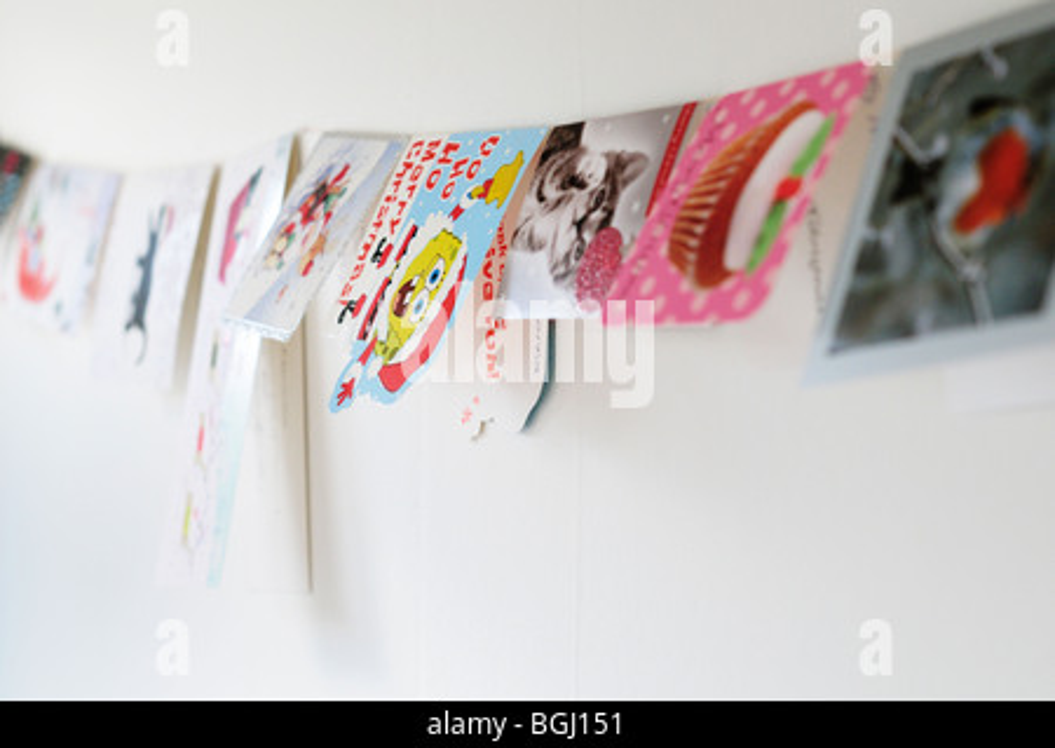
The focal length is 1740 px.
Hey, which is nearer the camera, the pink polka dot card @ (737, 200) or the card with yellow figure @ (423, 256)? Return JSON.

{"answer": "pink polka dot card"}

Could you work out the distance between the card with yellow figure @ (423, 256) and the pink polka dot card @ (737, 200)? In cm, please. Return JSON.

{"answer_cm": 19.2}

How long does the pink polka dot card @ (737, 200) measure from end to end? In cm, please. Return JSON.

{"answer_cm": 14.4}

